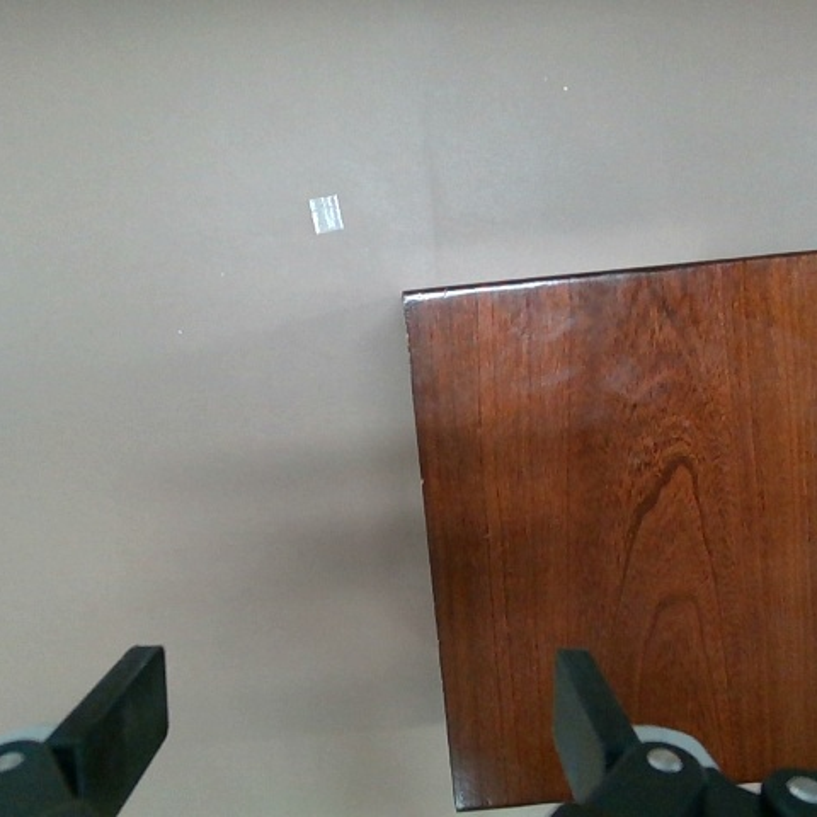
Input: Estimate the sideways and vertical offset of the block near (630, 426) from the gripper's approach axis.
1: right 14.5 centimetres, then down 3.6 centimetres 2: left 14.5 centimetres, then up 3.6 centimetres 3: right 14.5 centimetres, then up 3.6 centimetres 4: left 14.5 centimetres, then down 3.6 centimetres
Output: 3: right 14.5 centimetres, then up 3.6 centimetres
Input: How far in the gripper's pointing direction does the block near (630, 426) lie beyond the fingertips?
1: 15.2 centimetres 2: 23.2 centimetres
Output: 2: 23.2 centimetres
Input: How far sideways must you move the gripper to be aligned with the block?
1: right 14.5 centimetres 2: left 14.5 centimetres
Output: 1: right 14.5 centimetres
